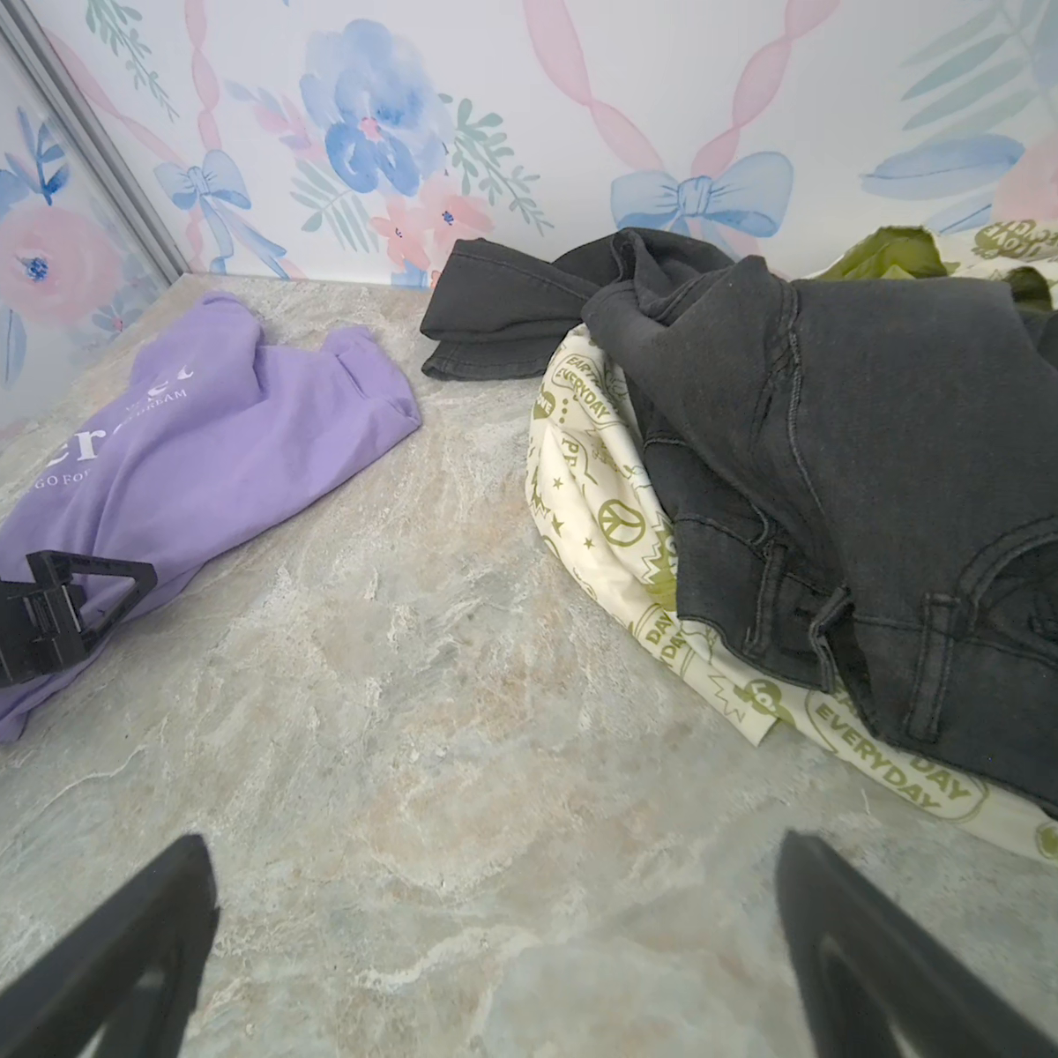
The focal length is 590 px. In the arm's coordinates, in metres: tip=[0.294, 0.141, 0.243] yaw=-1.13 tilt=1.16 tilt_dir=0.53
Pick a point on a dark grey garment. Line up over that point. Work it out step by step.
Dark grey garment: at (1015, 516)
Going straight down, the gripper lands at: (597, 983)
Gap right in the picture ≈ 0.193 m
Gap up in the picture ≈ 0.135 m
Picture right, in the arm's axes = (cos(yaw), sin(yaw)) = (cos(-1.13), sin(-1.13)) = (0.427, -0.904)
Picture up, in the arm's axes = (-sin(yaw), cos(yaw)) = (0.904, 0.427)
Move = gap right × picture right + gap up × picture up = 0.193 × (0.427, -0.904) + 0.135 × (0.904, 0.427) = (0.204, -0.117) m
Target = tip + move = (0.294, 0.141) + (0.204, -0.117) = (0.498, 0.024) m
Length of the move = √(0.204² + (-0.117)²) = 0.235 m
Already lined up (within 0.02 m)? 0.235 ≥ 0.02, so no
